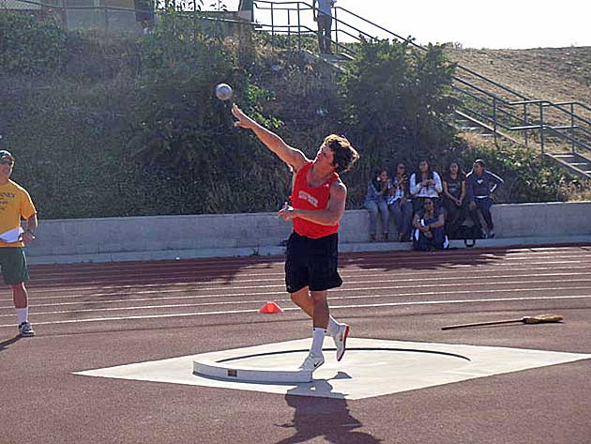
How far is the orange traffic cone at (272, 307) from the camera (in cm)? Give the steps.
Endpoints: (258, 311), (282, 311)
Actual size ~ 31.5 cm
Size in pixels = 282 - 258 = 24 px
Focal length ~ 1040 px
Depth = focal length * actual size / size in pixels = 1040 * 31.5 / 24 = 1365.0 cm
